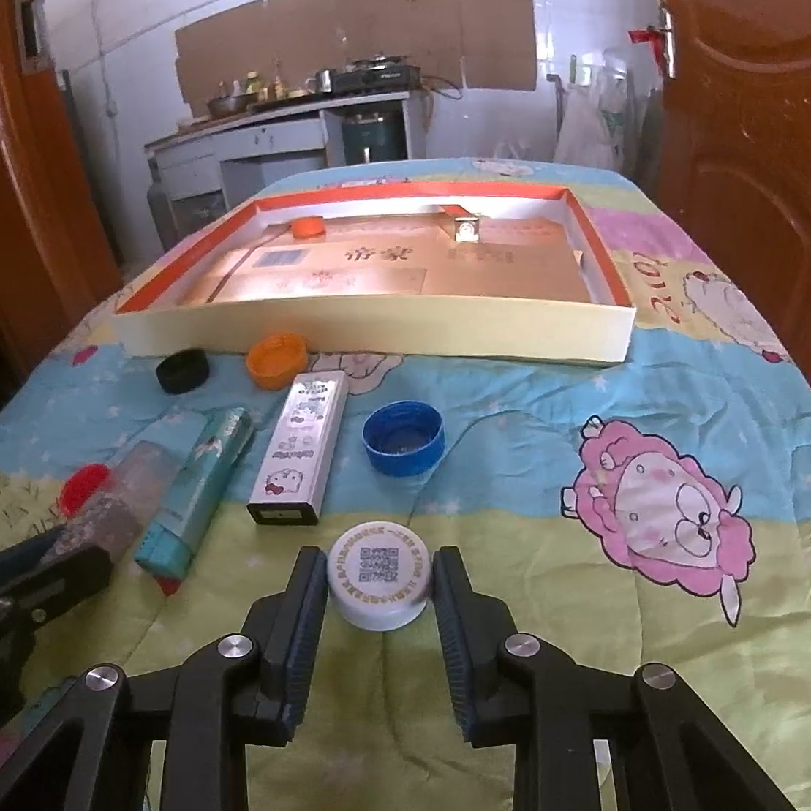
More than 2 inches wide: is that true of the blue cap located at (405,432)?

no

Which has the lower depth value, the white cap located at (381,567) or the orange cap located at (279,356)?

white cap

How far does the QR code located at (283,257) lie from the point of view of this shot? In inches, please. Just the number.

13

